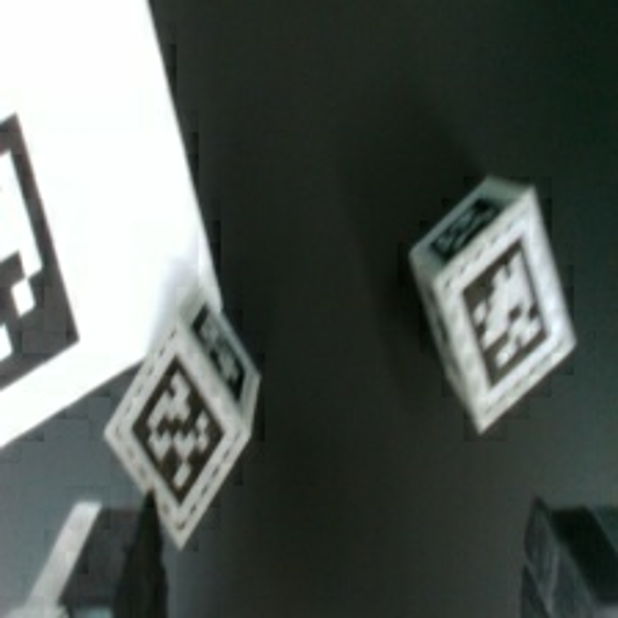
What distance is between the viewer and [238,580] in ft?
0.556

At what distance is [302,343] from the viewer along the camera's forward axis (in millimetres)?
158

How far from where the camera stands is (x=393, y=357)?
0.524 feet

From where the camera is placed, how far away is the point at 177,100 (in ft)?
0.482

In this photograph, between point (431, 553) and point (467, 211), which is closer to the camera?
point (467, 211)

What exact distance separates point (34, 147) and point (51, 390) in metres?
0.049

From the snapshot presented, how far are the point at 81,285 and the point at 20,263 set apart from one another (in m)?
0.021

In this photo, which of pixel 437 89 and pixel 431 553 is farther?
pixel 431 553

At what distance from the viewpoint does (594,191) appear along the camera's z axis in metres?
0.154

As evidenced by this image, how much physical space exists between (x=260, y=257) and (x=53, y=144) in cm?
7.2

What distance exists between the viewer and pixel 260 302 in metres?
0.156

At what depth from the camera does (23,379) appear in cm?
15.7

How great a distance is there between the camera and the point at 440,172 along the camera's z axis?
152mm

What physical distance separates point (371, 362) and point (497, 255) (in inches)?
2.01

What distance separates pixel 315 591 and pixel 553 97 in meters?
0.133

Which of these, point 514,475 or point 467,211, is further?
point 514,475

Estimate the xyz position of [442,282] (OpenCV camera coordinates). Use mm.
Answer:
(37, -3, 126)

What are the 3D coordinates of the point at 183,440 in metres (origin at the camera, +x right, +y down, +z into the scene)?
(-0.039, 0.023, 0.130)

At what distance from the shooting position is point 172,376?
5.01 inches

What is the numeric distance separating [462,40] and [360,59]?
3.4cm

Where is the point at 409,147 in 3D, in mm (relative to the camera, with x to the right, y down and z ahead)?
(33, -30, 151)
